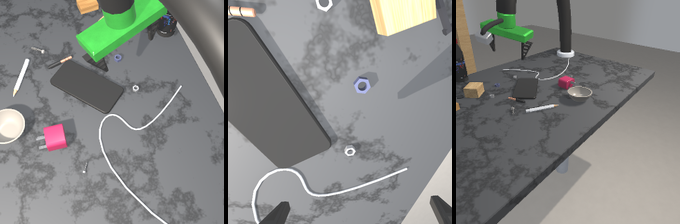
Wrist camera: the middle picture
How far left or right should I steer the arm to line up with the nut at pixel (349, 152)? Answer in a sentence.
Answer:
Lining my fingers up with the nut at pixel (349, 152) takes a sideways move of 1.2cm left.
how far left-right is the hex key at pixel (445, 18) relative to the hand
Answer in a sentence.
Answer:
The lateral shift required before the jaws line up with the hex key at pixel (445, 18) is 8.6cm right.
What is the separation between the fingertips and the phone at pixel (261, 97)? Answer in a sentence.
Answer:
The Euclidean distance from the gripper fingertips to the phone at pixel (261, 97) is 13.5cm.
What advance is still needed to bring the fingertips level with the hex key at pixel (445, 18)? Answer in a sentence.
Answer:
Measured along the approach axis, the fingertips are short of the hex key at pixel (445, 18) by 9.0cm.
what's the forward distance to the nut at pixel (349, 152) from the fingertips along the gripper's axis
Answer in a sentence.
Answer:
Looking down the gripper's axis, the fingertips are behind the nut at pixel (349, 152) by 9.7cm.
